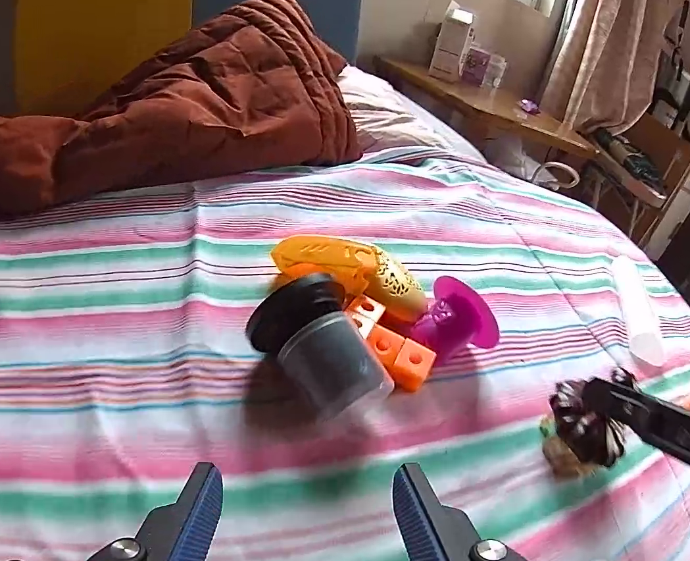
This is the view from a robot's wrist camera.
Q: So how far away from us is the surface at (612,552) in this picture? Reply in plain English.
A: The camera is separated from the surface at (612,552) by 16.1 cm.
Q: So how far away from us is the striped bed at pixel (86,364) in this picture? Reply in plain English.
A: The camera is separated from the striped bed at pixel (86,364) by 18.4 cm.
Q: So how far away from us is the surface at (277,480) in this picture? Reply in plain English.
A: The camera is separated from the surface at (277,480) by 16.7 cm.
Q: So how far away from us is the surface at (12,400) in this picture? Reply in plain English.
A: The camera is separated from the surface at (12,400) by 15.4 cm.
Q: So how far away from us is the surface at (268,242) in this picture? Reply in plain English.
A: The camera is separated from the surface at (268,242) by 29.9 cm.
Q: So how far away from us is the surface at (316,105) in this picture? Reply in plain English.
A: The camera is separated from the surface at (316,105) by 41.7 cm.
